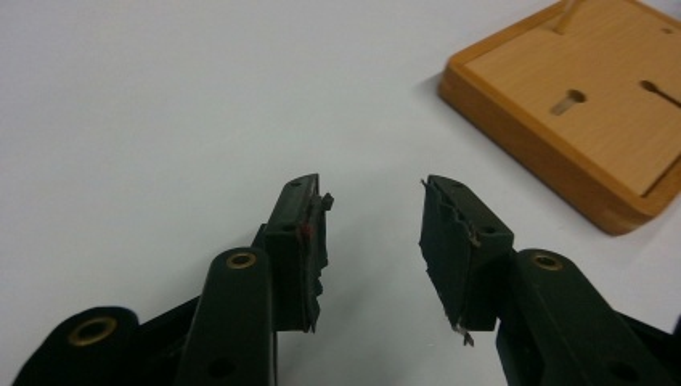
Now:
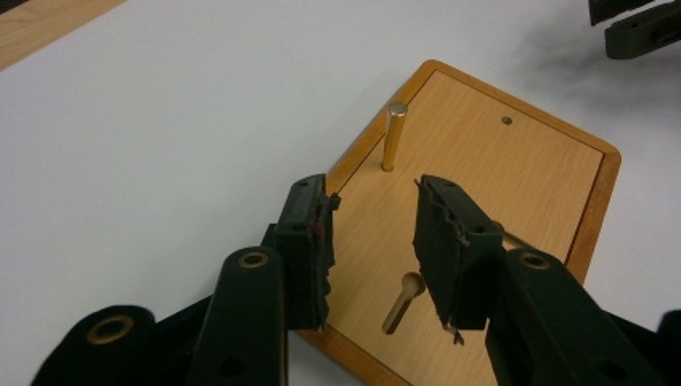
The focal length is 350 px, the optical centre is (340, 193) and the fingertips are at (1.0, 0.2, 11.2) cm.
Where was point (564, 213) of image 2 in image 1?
out of view
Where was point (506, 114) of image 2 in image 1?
[666, 27]
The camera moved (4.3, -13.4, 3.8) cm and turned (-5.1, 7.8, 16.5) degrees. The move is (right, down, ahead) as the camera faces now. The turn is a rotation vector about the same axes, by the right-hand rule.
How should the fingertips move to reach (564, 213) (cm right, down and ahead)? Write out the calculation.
Match in image 1: out of view, so can't triangulate
Depth by eye ≈ 16.7 cm
Right of the camera = (x - centre x) × depth / focal length = (564 - 340) × 16.7 / 350 = 10.7 cm
Down from the camera = (y - centre y) × depth / focal length = (213 - 193) × 16.7 / 350 = 1.0 cm
From the fingertips = (right, down, depth) - fingertips = (10.7, 1.0, 16.7) - (1.0, 0.2, 11.2) = (9.7, 0.8, 5.5) cm
Would closing now pinch that exact spot? no
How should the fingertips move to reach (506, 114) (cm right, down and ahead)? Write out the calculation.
Match in image 1: (666, 27)
Lens distortion: small
With the camera's turn undone = (666, 27) rotated by (5.1, -7.8, -16.5) degrees = (543, -71)
Parallax in y = -71 - 114 = -185 px
Pixels from centre = -71 - 193 = -264 px
Depth = (focal length × move down - pixels from centre × move ahead) / parallax = (350 × (-13.4) - (-264) × 3.8) / (-185) = (-4690 - (-1003.2)) / (-185) = -3686.8 / (-185) = 19.9 cm
Right of the camera = (x - centre x) × depth / focal length = (506 - 340) × 19.9 / 350 = 9.4 cm
Down from the camera = (y - centre y) × depth / focal length = (114 - 193) × 19.9 / 350 = -4.5 cm
From the fingertips = (right, down, depth) - fingertips = (9.4, -4.5, 19.9) - (1.0, 0.2, 11.2) = (8.4, -4.7, 8.7) cm
Would closing now pinch that exact spot? no
